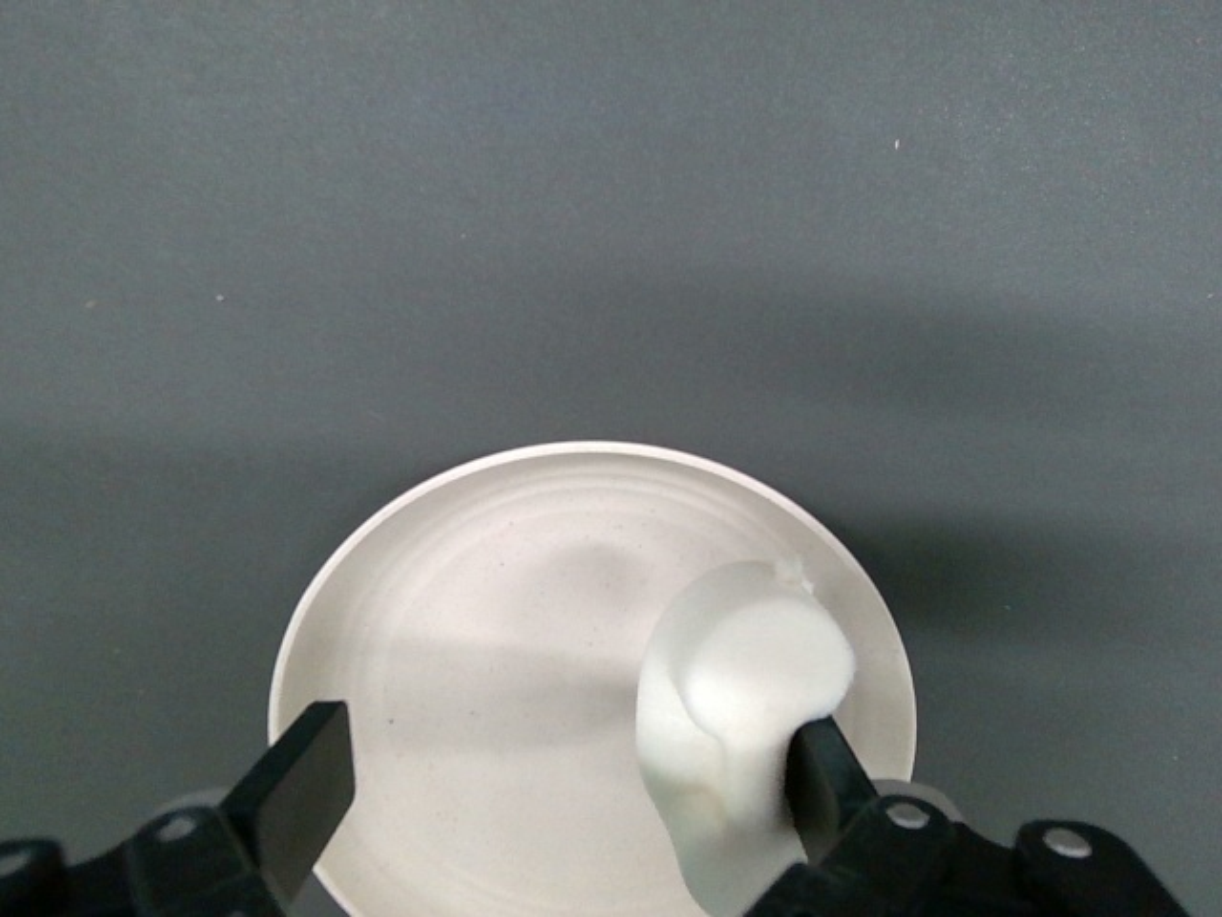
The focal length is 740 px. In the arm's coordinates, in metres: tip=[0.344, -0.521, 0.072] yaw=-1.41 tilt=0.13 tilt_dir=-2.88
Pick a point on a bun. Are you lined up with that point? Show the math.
Bun: pixel (747, 679)
Where the gripper would land: (581, 605)
Offset right in the picture ≈ 0.036 m
Offset up in the picture ≈ 0.026 m (as if seen from straight overhead; perspective puts the point's pixel below the landing spot)
Picture right, in the arm's axes = (cos(yaw), sin(yaw)) = (cos(-1.41), sin(-1.41)) = (0.160, -0.987)
Picture up, in the arm's axes = (-sin(yaw), cos(yaw)) = (0.987, 0.160)
Move = offset right × picture right + offset up × picture up = 0.036 × (0.160, -0.987) + 0.026 × (0.987, 0.160) = (0.031, -0.031) m
Target = tip + move = (0.344, -0.521) + (0.031, -0.031) = (0.375, -0.552) m
Distance to move = √(0.031² + (-0.031)²) = 0.044 m
Lined up (within 0.02 m)? 0.044 ≥ 0.02, so no
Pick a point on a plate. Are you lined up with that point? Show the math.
Plate: pixel (459, 631)
Where the gripper would land: (581, 605)
Offset right in the picture ≈ -0.040 m
Offset up in the picture ≈ -0.008 m
Picture right, in the arm's axes = (cos(yaw), sin(yaw)) = (cos(-1.41), sin(-1.41)) = (0.160, -0.987)
Picture up, in the arm's axes = (-sin(yaw), cos(yaw)) = (0.987, 0.160)
Move = offset right × picture right + offset up × picture up = -0.040 × (0.160, -0.987) + (-0.008) × (0.987, 0.160) = (-0.014, 0.038) m
Target = tip + move = (0.344, -0.521) + (-0.014, 0.038) = (0.330, -0.483) m
Distance to move = √((-0.014)² + 0.038²) = 0.040 m
Lined up (within 0.02 m)? 0.040 ≥ 0.02, so no
